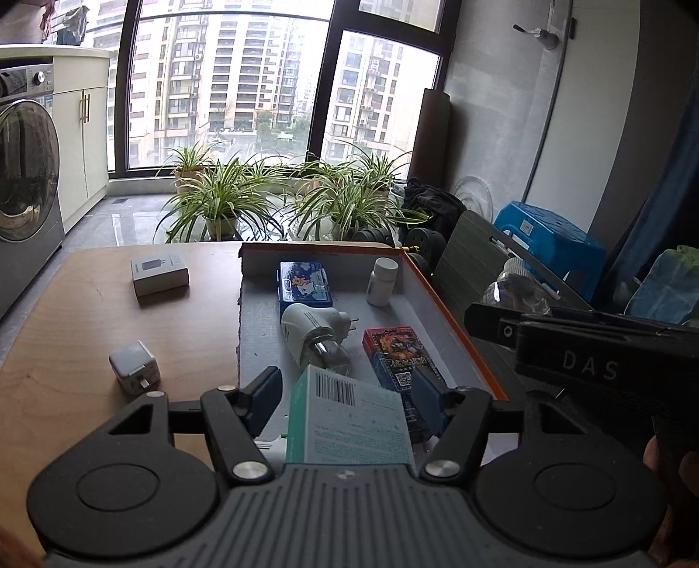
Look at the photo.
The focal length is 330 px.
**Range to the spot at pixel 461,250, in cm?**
About 93 cm

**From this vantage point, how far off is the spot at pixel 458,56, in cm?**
About 147 cm

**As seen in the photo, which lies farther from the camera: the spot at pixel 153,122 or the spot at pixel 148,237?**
The spot at pixel 153,122

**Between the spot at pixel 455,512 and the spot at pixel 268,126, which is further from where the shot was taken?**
The spot at pixel 268,126

